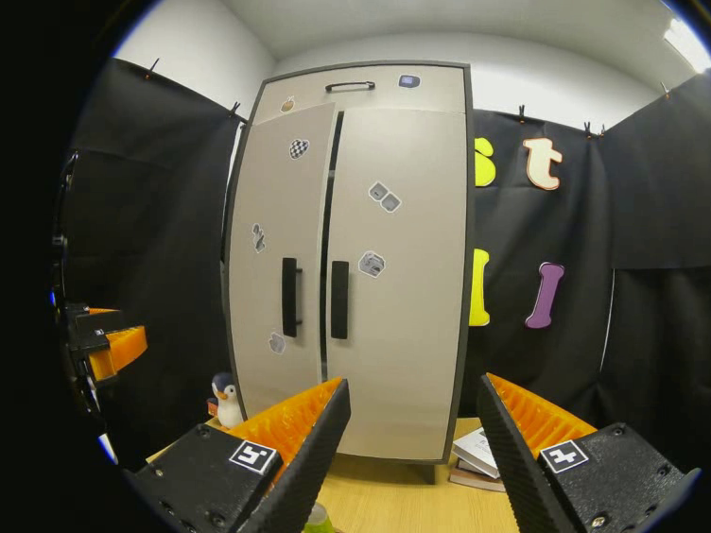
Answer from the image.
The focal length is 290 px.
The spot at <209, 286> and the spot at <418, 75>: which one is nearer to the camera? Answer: the spot at <418, 75>
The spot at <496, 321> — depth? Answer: 94 cm
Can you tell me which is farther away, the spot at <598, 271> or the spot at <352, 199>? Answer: the spot at <598, 271>
